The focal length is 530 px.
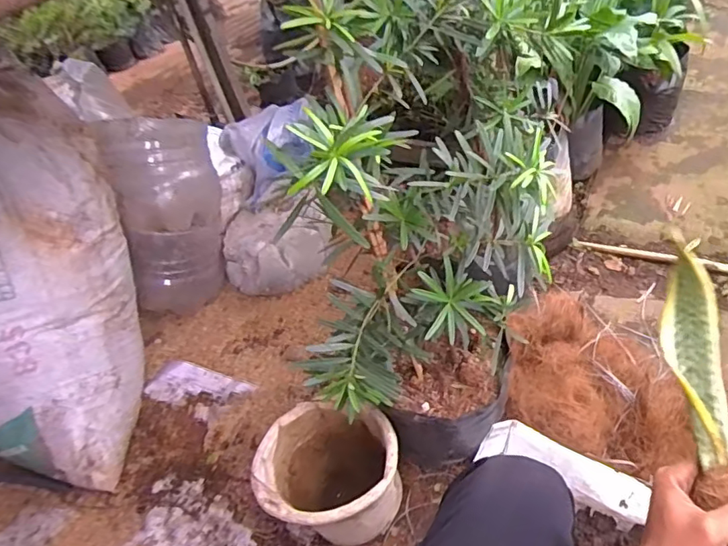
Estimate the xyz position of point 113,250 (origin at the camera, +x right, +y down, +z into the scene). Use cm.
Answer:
(-46.0, -4.1, 110.3)

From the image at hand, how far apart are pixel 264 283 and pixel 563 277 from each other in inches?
28.80

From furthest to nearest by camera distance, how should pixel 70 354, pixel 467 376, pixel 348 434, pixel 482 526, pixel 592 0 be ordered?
pixel 592 0 > pixel 70 354 > pixel 348 434 > pixel 467 376 > pixel 482 526

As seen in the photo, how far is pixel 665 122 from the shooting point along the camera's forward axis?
1.429 meters

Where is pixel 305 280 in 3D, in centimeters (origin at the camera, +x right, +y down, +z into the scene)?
(-13.3, 2.0, 137.6)

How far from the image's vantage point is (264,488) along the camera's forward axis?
2.762ft

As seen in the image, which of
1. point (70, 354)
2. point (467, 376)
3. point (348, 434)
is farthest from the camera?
point (70, 354)

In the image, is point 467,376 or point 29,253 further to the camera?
point 29,253

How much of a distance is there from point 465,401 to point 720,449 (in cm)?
44.2

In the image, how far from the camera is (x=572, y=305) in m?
0.904

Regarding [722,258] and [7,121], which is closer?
[7,121]

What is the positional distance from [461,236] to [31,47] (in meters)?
2.224

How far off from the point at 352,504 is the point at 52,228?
27.05 inches

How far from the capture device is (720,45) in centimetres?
176.1

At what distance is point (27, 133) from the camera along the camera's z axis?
988 mm

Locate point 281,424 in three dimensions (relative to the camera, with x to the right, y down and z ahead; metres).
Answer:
(-0.131, 0.259, 0.934)

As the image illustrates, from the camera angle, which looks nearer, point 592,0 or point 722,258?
point 722,258

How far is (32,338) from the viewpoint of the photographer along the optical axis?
1.018 m

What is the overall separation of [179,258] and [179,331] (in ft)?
0.602

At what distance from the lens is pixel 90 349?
1.071 m

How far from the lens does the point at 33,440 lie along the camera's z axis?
1.032 metres

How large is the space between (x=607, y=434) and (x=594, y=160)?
0.869 meters

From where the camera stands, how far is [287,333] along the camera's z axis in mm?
1308
